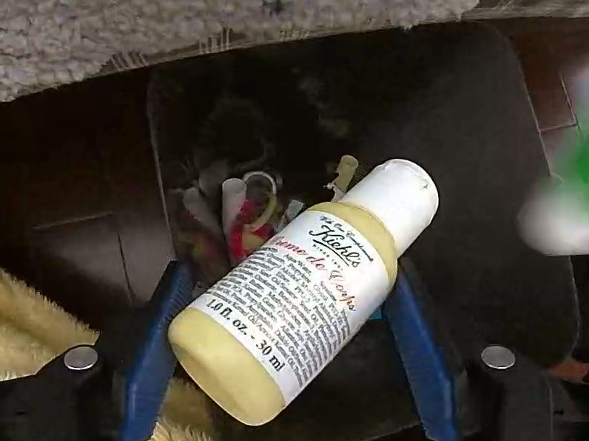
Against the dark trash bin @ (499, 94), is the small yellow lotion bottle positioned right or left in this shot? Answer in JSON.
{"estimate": "left"}
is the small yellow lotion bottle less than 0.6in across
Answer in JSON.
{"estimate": false}
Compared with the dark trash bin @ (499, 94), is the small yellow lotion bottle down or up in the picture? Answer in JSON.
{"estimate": "down"}
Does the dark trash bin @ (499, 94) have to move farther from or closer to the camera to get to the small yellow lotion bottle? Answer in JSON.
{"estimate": "closer"}
